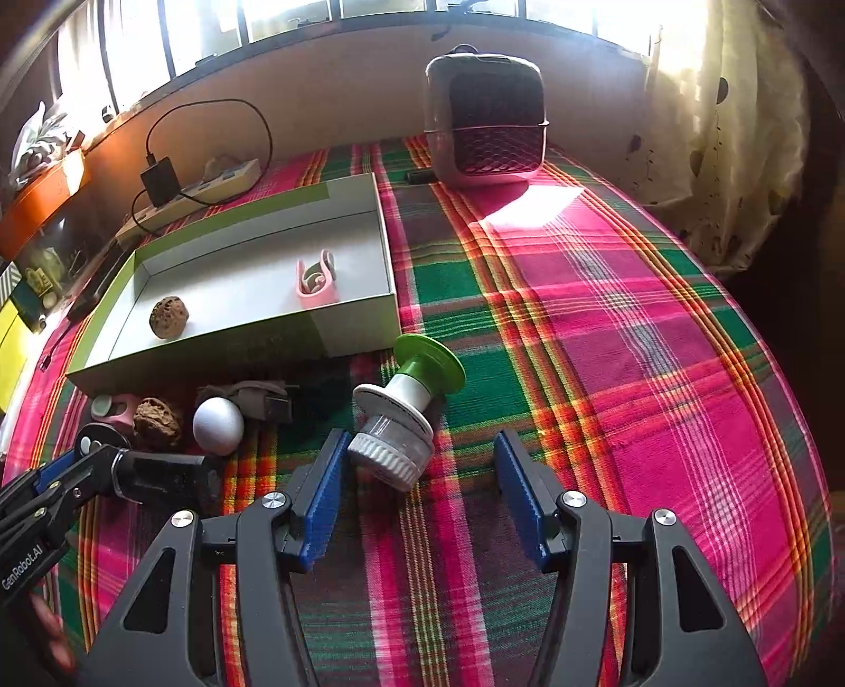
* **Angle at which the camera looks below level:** 50°
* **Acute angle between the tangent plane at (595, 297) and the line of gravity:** 90°
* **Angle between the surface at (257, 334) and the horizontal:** 89°
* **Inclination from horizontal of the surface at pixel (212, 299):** 2°
